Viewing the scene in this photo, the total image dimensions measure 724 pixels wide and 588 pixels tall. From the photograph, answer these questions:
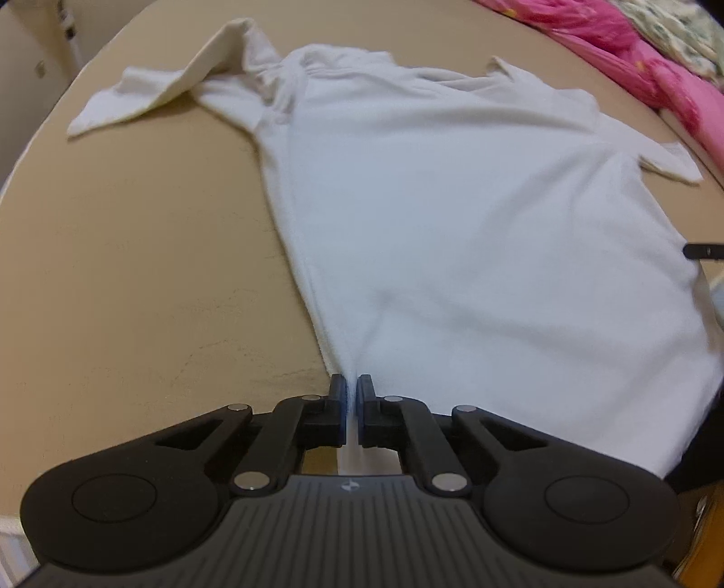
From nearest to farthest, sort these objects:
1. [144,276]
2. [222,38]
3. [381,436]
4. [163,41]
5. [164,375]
[381,436] < [164,375] < [144,276] < [222,38] < [163,41]

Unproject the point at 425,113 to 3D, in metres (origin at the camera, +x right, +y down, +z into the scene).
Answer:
(0.066, -0.169, 0.266)

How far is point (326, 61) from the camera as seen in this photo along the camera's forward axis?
0.954ft

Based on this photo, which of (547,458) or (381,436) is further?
(381,436)

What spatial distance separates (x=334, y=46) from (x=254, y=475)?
510 mm

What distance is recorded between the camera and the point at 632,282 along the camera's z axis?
0.708ft

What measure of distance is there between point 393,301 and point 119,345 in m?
0.165

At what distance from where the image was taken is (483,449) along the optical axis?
0.073 m

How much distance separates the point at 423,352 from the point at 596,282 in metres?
0.163

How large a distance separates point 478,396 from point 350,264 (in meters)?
0.100

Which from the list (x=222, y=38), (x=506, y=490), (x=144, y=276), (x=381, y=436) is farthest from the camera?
(x=222, y=38)

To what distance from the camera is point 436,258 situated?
20.3 cm

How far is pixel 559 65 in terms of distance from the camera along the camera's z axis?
0.522 meters

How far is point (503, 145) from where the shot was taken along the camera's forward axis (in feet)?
0.877

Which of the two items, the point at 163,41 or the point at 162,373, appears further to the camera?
the point at 163,41

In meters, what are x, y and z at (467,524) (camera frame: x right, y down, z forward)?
(0.020, 0.040, 0.048)

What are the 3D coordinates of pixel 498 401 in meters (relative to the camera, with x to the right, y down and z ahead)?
(0.077, 0.053, 0.160)

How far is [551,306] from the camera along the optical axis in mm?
195

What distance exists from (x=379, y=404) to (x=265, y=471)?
5.6 cm

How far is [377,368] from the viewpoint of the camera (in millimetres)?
160

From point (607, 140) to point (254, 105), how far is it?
0.450 meters

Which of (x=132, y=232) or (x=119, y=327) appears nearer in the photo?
(x=119, y=327)

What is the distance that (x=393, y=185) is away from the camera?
0.230 m
